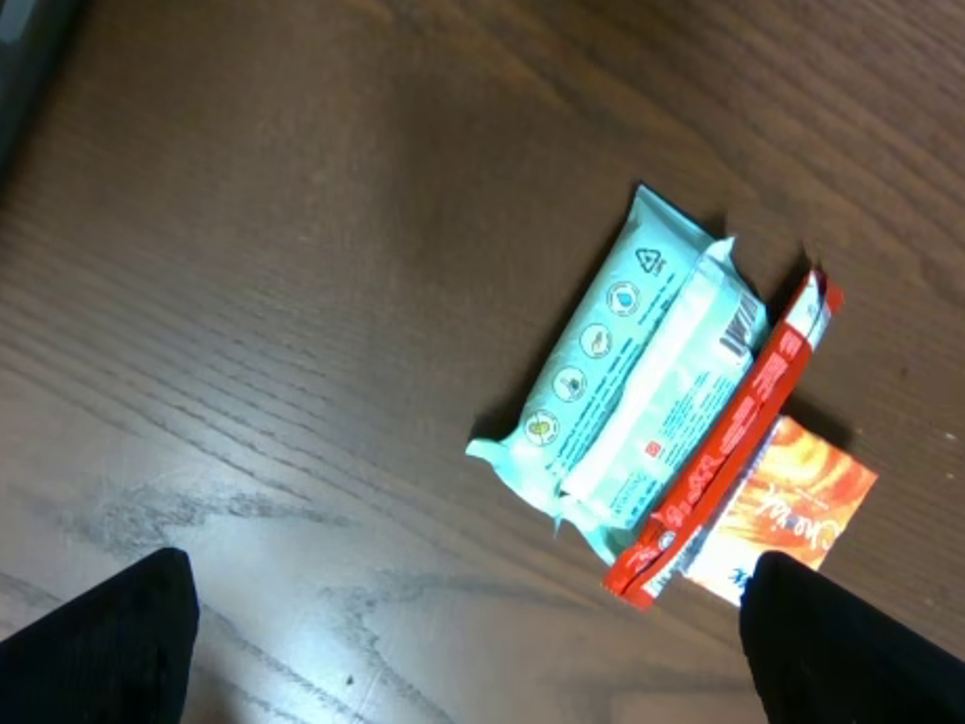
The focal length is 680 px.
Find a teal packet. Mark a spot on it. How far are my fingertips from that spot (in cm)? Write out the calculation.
Where the fingertips would meet: pixel (456, 588), depth ≈ 9.5 cm
Teal packet: pixel (649, 364), depth ≈ 25.3 cm
Ahead = object depth - fingertip depth = 25.3 - 9.5 = 15.8 cm
Right of the fingertips ≈ 7.0 cm
Down from the fingertips ≈ -2.8 cm
Distance = sqrt(ahead^2 + right^2 + down^2) = sqrt(15.8^2 + 7.0^2 + (-2.8)^2) = 17.5 cm
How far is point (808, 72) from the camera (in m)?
0.274
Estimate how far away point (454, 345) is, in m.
0.268
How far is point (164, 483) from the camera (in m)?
0.260
